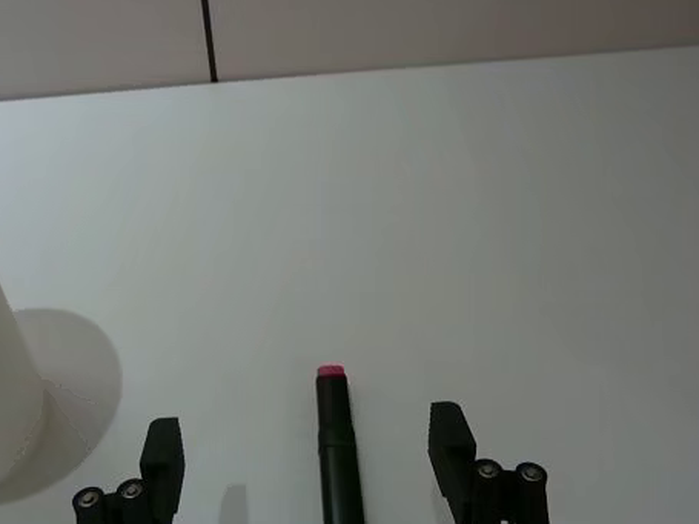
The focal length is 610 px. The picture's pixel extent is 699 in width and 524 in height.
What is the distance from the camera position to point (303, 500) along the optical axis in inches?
9.65

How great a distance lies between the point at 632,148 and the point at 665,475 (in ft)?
0.701

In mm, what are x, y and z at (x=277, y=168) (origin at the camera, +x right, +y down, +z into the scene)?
(-44, -56, 361)

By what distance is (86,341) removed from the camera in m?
0.278

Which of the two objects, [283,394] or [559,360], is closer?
[283,394]

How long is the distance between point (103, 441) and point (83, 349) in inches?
1.88

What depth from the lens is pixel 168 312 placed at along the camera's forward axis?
293 mm

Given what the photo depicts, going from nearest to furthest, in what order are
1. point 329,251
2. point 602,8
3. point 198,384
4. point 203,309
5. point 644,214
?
point 198,384 < point 203,309 < point 329,251 < point 644,214 < point 602,8

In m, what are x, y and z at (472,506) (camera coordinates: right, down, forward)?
(0.029, 0.058, 0.148)

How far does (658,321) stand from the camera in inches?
12.42

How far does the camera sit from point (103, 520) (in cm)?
13.7

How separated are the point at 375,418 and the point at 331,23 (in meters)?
0.252

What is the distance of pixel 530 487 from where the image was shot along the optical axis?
0.146 meters

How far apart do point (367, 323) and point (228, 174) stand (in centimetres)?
12.7

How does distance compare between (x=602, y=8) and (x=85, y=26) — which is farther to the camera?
(x=602, y=8)

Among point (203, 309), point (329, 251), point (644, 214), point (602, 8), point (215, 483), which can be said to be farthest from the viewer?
point (602, 8)

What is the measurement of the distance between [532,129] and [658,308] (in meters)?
0.140

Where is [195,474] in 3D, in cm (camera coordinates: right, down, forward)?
(-6.4, 8.8, 24.7)

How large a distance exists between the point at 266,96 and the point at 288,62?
0.088ft

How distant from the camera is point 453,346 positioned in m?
0.297

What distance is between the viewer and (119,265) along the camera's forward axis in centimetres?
30.7

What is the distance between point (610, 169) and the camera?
383 mm
